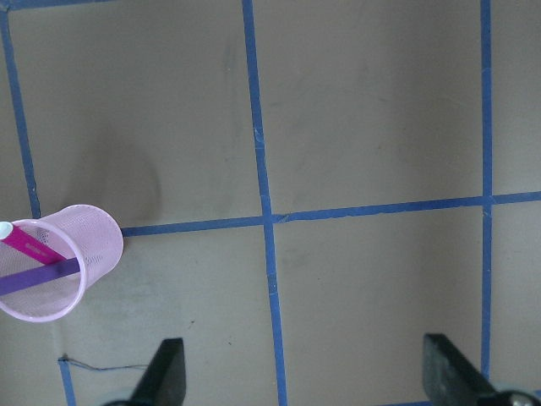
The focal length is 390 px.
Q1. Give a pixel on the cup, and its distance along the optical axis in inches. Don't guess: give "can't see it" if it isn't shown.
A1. [89, 246], 14.0 in

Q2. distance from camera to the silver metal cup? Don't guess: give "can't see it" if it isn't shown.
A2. can't see it

